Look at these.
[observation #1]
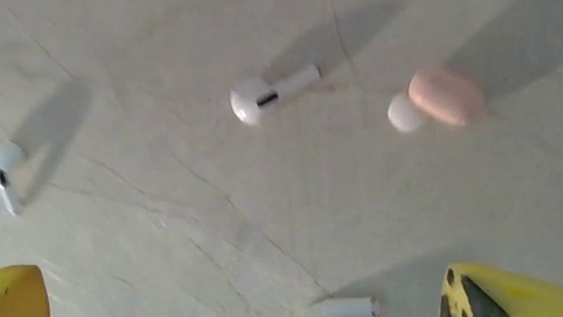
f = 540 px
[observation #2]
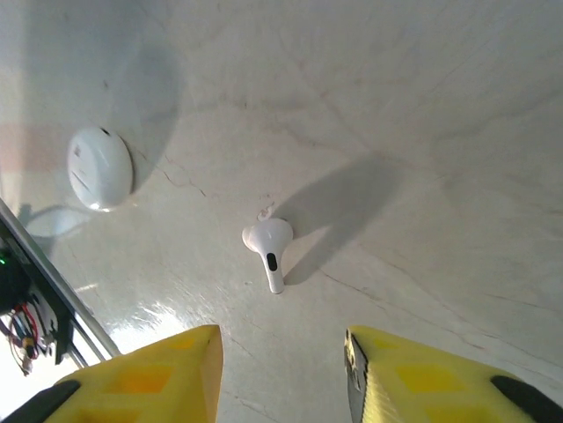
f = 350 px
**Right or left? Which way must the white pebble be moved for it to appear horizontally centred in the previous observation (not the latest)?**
left

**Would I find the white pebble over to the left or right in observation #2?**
left

